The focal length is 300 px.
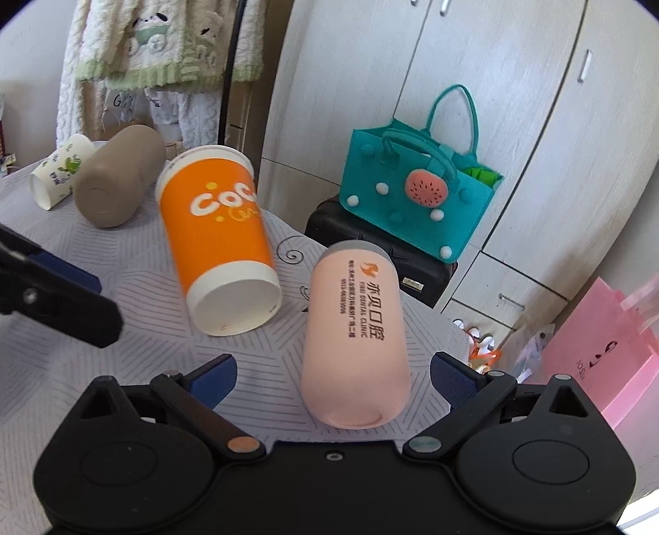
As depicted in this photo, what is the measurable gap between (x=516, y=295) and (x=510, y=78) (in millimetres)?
604

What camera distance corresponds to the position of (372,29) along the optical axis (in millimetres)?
541

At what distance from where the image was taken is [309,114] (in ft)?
2.417

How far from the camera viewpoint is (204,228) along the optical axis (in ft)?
0.577

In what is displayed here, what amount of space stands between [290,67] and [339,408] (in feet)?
2.785

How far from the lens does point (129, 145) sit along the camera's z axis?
223mm

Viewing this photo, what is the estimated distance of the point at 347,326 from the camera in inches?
6.13

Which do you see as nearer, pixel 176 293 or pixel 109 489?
pixel 109 489

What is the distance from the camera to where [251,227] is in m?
0.189

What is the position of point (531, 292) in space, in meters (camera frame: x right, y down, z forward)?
(0.589, 0.018, 0.772)

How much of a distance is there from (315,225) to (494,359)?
67.7cm

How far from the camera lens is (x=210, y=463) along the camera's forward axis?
0.160 ft

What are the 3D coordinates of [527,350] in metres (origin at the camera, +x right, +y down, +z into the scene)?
(0.570, 0.186, 0.750)

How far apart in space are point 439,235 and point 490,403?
568mm

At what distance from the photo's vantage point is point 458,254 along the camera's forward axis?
601 mm

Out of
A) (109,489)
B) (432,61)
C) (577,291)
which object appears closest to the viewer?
(109,489)

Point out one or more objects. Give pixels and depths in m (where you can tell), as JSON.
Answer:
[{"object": "pink paper bag", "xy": [606, 350]}, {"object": "orange paper cup", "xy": [220, 243], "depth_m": 0.171}, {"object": "teal felt bag", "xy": [420, 194], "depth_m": 0.524}, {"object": "pink cup", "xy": [356, 329], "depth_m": 0.154}, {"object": "grey patterned tablecloth", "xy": [136, 264], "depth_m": 0.217}, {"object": "small white printed cup", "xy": [60, 171]}]

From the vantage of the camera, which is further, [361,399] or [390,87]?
[390,87]
